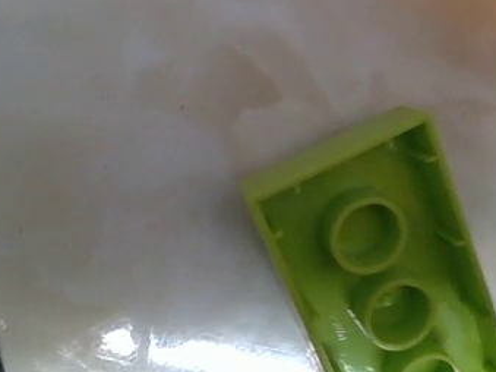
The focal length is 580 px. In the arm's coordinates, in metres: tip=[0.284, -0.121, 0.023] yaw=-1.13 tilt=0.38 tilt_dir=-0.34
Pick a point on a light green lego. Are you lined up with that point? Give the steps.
Light green lego: pixel (359, 218)
Spot straight below the gripper: (259, 317)
Error right in the image ≈ 0.016 m
Error up in the image ≈ 0.019 m
Image right, in the arm's axes = (cos(yaw), sin(yaw)) = (cos(-1.13), sin(-1.13)) = (0.427, -0.904)
Image up, in the arm's axes = (-sin(yaw), cos(yaw)) = (0.904, 0.427)
Move = error right × image right + error up × image up = 0.016 × (0.427, -0.904) + 0.019 × (0.904, 0.427) = (0.024, -0.006) m
Target = tip + move = (0.284, -0.121) + (0.024, -0.006) = (0.308, -0.127) m
Length of the move = √(0.024² + (-0.006)²) = 0.025 m
Lined up (within 0.02 m)? 0.025 ≥ 0.02, so no
